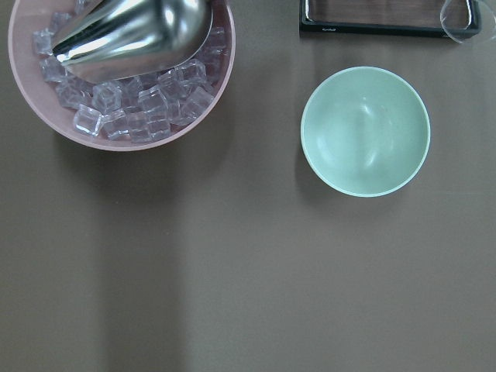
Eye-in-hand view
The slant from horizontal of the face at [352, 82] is 58°.
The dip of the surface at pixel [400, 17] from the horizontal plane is 1°.
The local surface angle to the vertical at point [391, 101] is 31°.
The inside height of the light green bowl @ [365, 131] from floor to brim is 1.8 inches.
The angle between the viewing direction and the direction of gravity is 4°.
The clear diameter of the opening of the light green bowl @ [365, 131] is 5.0 inches.
